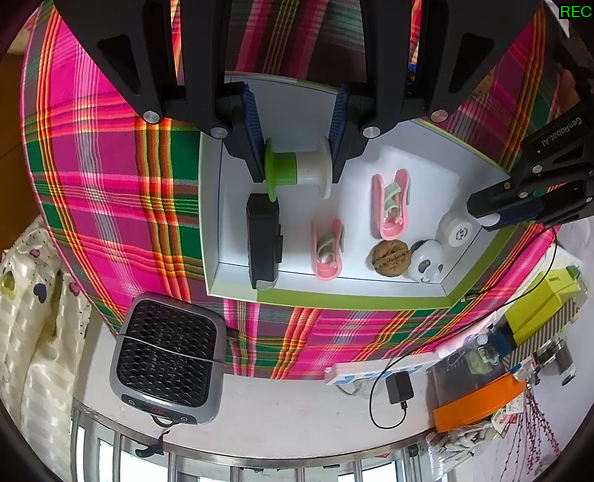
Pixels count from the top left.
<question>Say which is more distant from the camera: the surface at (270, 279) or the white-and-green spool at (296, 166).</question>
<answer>surface at (270, 279)</answer>
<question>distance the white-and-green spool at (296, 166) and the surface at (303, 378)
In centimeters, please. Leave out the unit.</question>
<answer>46.6</answer>
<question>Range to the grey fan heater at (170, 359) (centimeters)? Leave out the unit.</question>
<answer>16.6</answer>
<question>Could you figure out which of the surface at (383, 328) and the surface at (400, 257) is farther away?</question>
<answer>surface at (383, 328)</answer>
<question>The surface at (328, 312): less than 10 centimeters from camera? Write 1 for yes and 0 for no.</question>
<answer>0</answer>
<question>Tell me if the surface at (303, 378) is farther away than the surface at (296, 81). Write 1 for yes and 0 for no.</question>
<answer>1</answer>
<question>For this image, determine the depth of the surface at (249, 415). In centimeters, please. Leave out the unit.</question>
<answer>37.3</answer>
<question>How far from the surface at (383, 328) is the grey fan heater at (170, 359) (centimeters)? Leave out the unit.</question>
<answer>26.1</answer>
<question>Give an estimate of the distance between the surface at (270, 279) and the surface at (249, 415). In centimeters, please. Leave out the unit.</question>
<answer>43.0</answer>
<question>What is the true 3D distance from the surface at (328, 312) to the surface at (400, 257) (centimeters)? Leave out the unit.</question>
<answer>11.5</answer>
